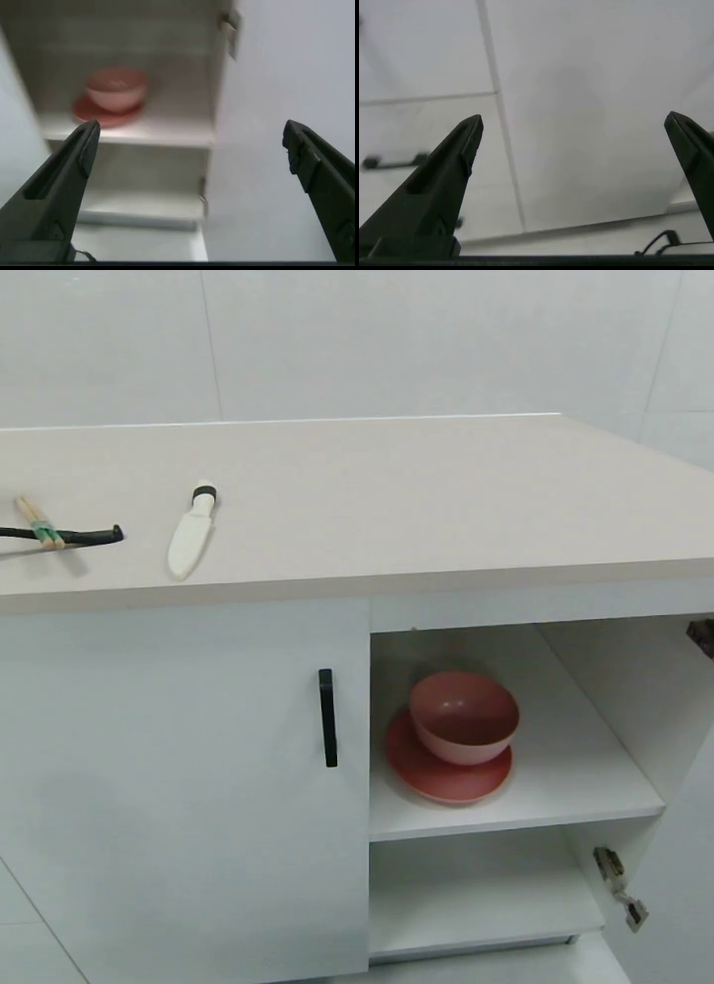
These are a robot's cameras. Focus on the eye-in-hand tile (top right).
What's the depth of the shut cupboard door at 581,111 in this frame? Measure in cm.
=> The shut cupboard door at 581,111 sits about 37.7 cm away.
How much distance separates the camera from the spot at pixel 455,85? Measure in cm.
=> Depth: 33.9 cm.
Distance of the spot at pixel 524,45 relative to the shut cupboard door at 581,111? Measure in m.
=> Just about 0.133 m.
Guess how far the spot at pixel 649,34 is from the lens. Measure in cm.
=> Looks like 30.5 cm.
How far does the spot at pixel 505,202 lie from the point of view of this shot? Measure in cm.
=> The spot at pixel 505,202 sits about 51.7 cm away.
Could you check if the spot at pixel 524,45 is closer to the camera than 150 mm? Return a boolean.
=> False
